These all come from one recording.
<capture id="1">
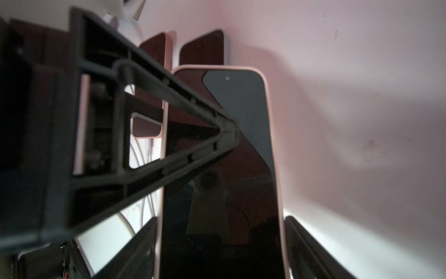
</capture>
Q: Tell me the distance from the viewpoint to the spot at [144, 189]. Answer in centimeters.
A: 6.3 cm
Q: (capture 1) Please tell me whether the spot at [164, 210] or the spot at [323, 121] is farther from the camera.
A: the spot at [323, 121]
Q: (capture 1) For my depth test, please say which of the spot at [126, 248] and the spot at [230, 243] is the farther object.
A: the spot at [230, 243]
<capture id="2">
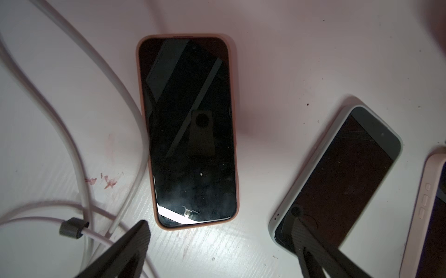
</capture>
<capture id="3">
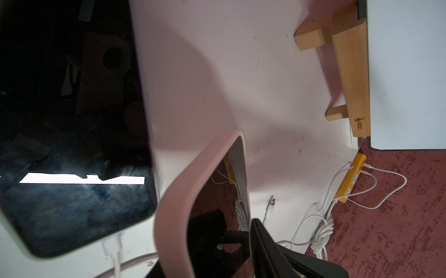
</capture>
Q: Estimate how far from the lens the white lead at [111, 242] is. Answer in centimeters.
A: 12.2 cm
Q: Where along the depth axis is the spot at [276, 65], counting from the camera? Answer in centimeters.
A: 16.2 cm
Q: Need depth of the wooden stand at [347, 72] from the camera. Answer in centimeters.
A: 15.0 cm
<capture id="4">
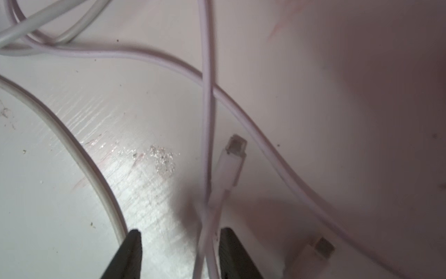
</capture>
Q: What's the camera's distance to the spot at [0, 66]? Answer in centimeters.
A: 11.7 cm
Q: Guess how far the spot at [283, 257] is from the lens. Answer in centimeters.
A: 12.7 cm
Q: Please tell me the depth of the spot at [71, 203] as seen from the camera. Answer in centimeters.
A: 12.4 cm
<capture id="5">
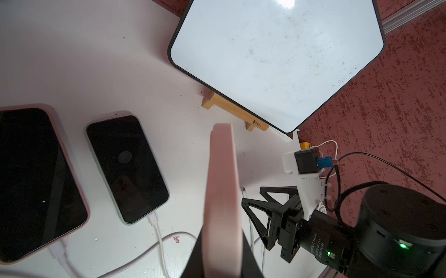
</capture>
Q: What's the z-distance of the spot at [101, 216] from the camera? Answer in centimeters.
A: 21.1 cm
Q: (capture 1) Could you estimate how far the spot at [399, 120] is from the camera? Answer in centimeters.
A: 11.3 cm
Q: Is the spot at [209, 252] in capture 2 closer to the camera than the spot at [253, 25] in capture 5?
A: yes
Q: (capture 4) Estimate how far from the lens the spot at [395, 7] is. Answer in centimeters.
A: 12.1 cm
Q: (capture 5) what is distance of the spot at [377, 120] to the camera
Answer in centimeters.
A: 54.3 cm
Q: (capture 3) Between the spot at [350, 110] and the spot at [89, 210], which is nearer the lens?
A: the spot at [89, 210]
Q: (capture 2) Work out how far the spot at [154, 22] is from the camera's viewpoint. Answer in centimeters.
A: 13.0 cm
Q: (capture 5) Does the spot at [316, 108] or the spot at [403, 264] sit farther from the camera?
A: the spot at [316, 108]
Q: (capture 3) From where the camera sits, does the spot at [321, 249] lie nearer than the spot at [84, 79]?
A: no
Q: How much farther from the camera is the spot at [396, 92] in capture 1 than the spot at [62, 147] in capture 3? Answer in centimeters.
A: 3.3 cm
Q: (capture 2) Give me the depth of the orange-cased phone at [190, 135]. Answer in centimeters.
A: 13.1 cm
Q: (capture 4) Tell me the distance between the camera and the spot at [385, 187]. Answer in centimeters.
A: 12.6 cm
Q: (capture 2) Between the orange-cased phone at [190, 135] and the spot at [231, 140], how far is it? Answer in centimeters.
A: 3.4 cm
